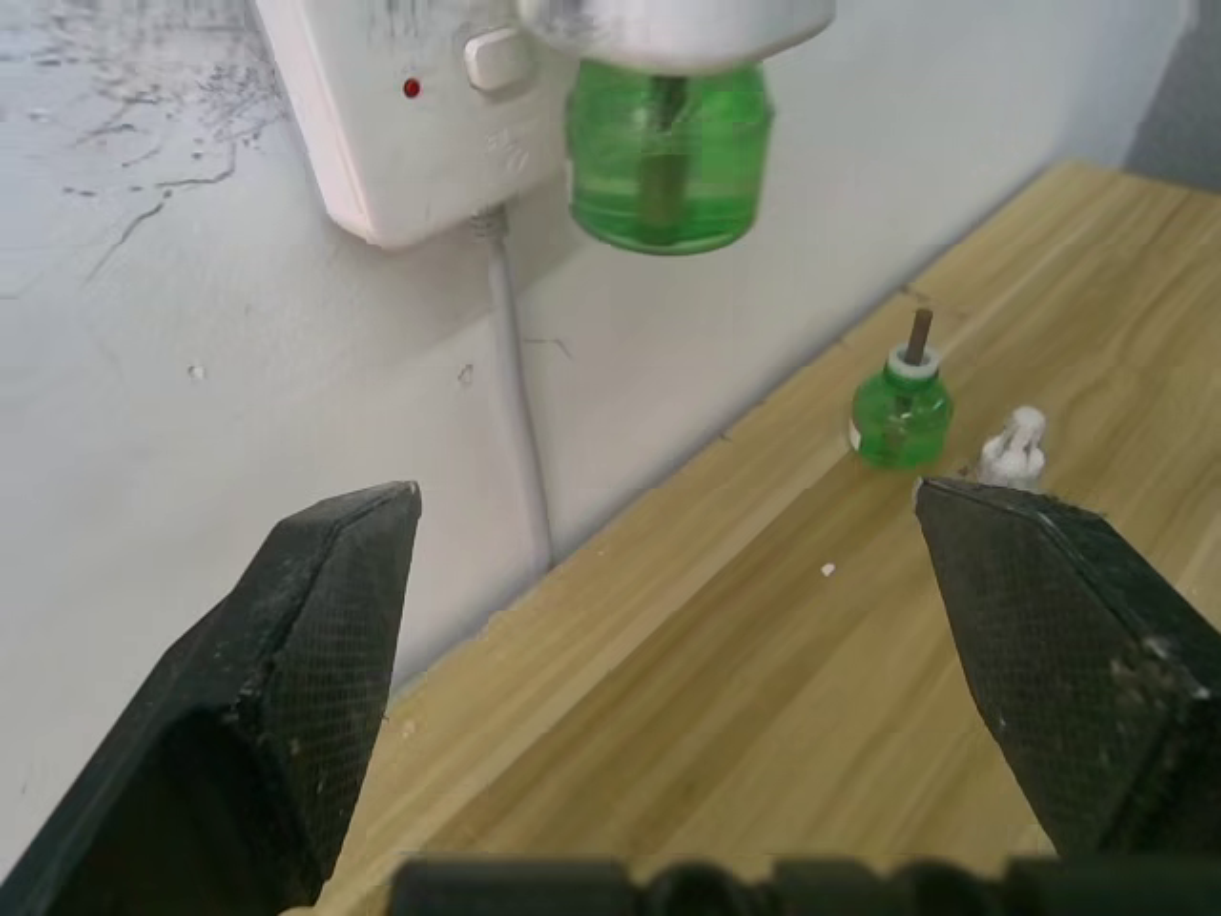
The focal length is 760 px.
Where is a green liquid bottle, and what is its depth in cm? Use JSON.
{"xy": [668, 151], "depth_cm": 14.9}
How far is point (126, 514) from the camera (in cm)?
18.7
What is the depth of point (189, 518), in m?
0.200
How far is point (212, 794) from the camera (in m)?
0.061
